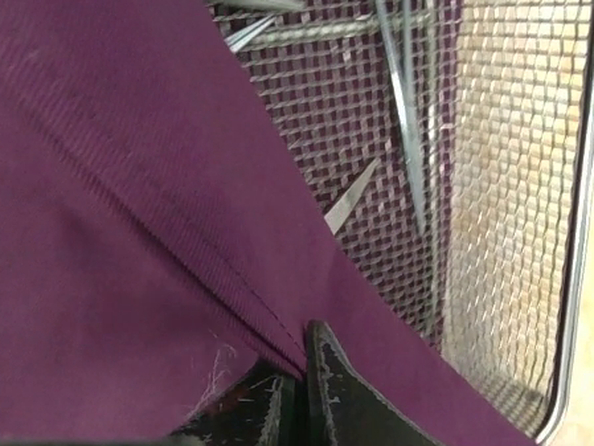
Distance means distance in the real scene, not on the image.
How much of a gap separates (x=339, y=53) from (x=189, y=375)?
12.4 cm

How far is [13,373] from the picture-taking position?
0.164 meters

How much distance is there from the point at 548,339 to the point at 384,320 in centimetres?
9.2

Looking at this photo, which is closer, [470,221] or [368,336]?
[368,336]

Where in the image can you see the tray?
[519,130]

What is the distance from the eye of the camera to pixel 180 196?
14.4 centimetres

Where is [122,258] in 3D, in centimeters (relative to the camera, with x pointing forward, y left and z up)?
(15.9, 4.8, -1.0)

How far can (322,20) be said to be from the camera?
0.668ft

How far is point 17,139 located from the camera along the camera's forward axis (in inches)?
5.75

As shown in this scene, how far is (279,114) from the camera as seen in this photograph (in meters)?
0.209

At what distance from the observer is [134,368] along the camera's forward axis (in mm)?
171

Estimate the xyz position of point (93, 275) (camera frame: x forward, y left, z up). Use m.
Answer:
(0.161, 0.057, -0.015)

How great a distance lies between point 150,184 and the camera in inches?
5.63

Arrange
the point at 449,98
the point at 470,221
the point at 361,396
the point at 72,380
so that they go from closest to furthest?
the point at 361,396
the point at 72,380
the point at 449,98
the point at 470,221

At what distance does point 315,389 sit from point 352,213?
0.473 feet

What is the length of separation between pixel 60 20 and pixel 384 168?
137mm

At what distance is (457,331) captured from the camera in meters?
0.280

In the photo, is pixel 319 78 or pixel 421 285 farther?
pixel 421 285
